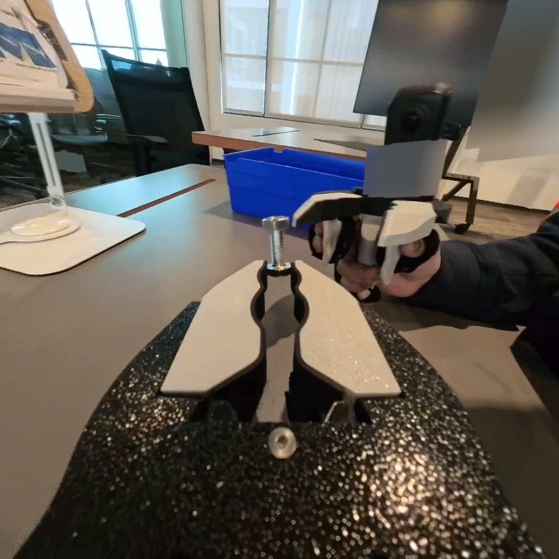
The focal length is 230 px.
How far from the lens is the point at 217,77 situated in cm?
357.3

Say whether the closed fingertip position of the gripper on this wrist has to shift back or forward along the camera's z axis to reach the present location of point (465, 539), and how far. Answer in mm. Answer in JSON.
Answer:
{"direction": "back", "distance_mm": 106}

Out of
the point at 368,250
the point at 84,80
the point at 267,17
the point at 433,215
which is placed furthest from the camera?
the point at 267,17

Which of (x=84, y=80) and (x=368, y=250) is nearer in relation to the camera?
(x=368, y=250)

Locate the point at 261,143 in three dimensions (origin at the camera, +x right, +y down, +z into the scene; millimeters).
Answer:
(-55, -426, 734)

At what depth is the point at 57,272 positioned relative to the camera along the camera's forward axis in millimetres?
271

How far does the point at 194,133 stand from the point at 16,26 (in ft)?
1.751

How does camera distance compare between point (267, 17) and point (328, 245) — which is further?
point (267, 17)

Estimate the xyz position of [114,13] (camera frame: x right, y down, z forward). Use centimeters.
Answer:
(-244.5, -394.2, 347.7)

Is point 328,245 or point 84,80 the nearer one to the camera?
point 328,245

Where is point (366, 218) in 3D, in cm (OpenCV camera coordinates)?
(8.0, -5.6, 21.4)

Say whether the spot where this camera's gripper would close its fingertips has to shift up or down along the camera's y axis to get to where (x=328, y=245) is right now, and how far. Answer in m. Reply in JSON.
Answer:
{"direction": "up", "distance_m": 0.019}

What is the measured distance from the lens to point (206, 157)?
1.483 m

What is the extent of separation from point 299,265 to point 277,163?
21.50 inches

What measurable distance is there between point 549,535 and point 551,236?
0.287 m

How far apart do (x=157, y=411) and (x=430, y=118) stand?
0.855 feet

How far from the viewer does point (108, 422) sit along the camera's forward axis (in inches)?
2.22

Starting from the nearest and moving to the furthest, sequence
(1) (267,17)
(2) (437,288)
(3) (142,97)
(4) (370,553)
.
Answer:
(4) (370,553)
(2) (437,288)
(3) (142,97)
(1) (267,17)

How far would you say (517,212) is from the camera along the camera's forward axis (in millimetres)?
3322

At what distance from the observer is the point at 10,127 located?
2.043 meters

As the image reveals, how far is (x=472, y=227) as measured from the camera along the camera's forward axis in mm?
2635

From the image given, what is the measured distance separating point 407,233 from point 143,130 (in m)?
1.515

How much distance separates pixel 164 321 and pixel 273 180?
29.7cm

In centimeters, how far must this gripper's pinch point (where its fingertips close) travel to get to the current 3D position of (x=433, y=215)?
10.1

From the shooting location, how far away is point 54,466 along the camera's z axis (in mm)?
132

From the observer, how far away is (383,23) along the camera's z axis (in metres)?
1.937

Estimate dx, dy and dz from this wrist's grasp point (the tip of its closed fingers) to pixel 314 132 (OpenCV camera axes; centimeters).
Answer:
(21.9, -90.6, 131.8)
